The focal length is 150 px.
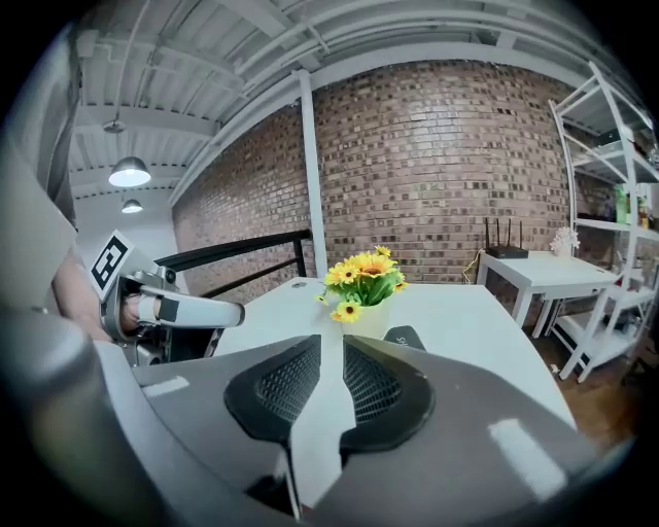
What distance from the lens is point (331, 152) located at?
3.754ft

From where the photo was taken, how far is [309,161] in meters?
1.08

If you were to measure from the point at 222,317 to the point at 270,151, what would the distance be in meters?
1.83

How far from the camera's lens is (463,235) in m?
0.87

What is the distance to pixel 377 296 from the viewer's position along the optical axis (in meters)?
0.30

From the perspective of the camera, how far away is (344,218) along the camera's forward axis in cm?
124.1

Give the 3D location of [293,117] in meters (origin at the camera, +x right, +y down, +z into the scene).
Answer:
(-0.362, -1.383, 1.180)

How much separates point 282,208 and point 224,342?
1400 mm

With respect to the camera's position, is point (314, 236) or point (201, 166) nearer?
point (314, 236)

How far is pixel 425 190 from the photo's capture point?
92.3 centimetres

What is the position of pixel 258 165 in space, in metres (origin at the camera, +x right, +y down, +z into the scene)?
(-0.811, -1.062, 1.499)

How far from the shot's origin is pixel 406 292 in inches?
18.30

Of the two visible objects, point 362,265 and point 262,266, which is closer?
point 362,265

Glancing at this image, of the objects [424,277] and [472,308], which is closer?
[472,308]

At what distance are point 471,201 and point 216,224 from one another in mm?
3112

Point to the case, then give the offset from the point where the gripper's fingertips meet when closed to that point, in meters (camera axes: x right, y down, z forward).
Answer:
(405, 338), offset (0.123, 0.071, 0.109)

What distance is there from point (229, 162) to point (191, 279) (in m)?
3.65

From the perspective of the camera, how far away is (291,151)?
1289 mm
